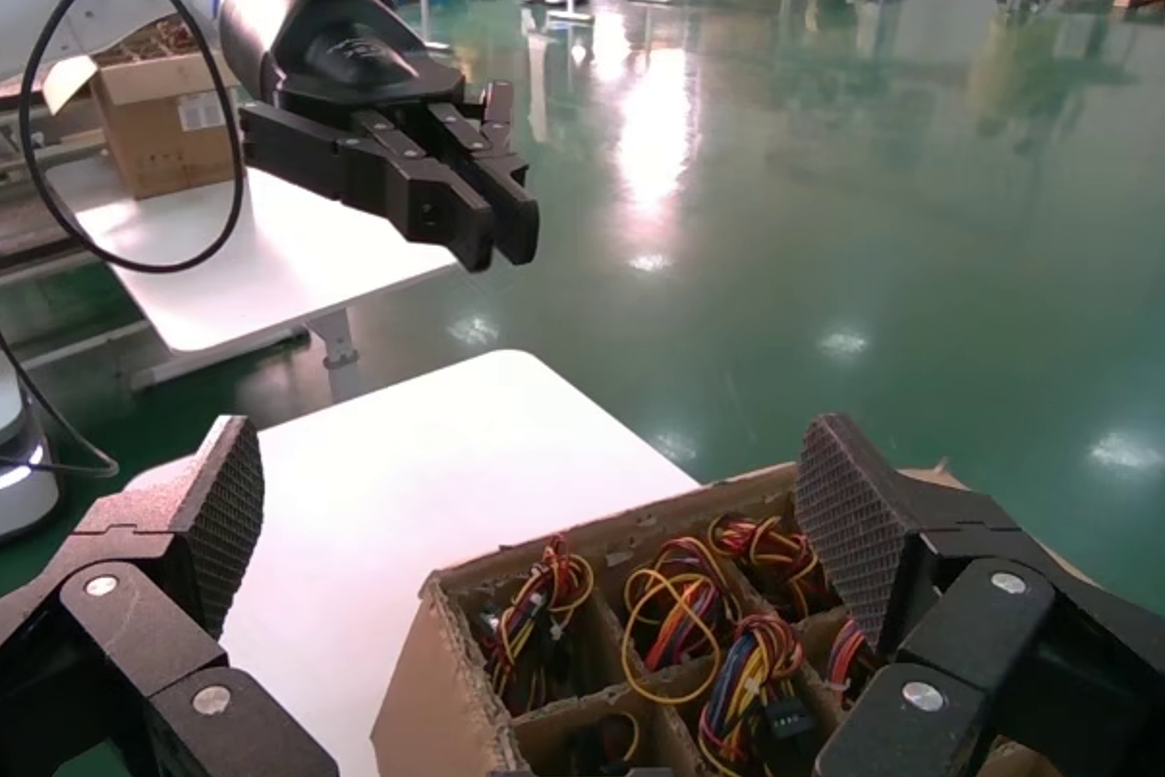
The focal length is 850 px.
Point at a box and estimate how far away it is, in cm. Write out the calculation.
Pixel: (155, 95)
Edge pixels: (147, 60), (178, 190)
Apparent size = √((178 - 147)² + (190 - 60)²) = 134 px
Physical size ≈ 29.1 cm
Depth = focal length × physical size / apparent size = 850 × 29.1 / 134 = 184.6 cm
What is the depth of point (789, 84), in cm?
408.7
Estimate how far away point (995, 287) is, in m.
2.407
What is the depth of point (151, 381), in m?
2.236
